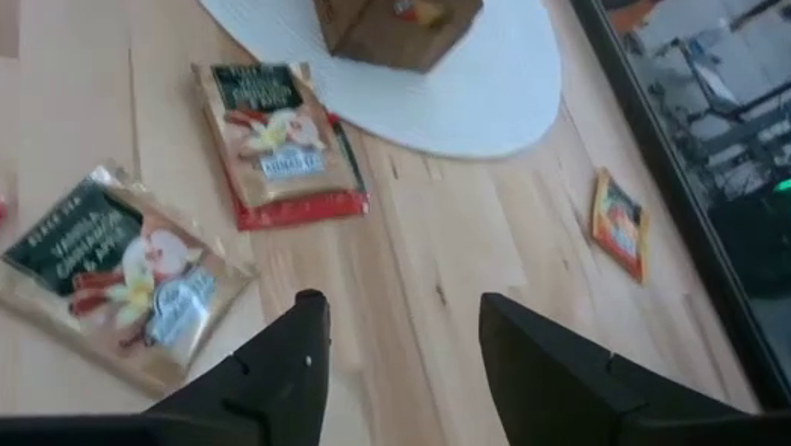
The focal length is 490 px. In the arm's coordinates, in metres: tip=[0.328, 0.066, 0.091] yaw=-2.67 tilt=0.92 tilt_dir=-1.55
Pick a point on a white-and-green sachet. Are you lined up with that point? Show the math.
White-and-green sachet: pixel (116, 278)
Going straight down, the gripper lands at: (247, 374)
Offset right in the image ≈ -0.054 m
Offset up in the image ≈ 0.030 m
Image right, in the arm's axes = (cos(yaw), sin(yaw)) = (cos(-2.67), sin(-2.67)) = (-0.891, -0.454)
Image up, in the arm's axes = (-sin(yaw), cos(yaw)) = (0.454, -0.891)
Move = offset right × image right + offset up × image up = -0.054 × (-0.891, -0.454) + 0.030 × (0.454, -0.891) = (0.062, -0.002) m
New position = tip + move = (0.328, 0.066) + (0.062, -0.002) = (0.390, 0.064) m
Length of the move = √(0.062² + (-0.002)²) = 0.062 m
Lined up (within 0.02 m)? 0.062 ≥ 0.02, so no
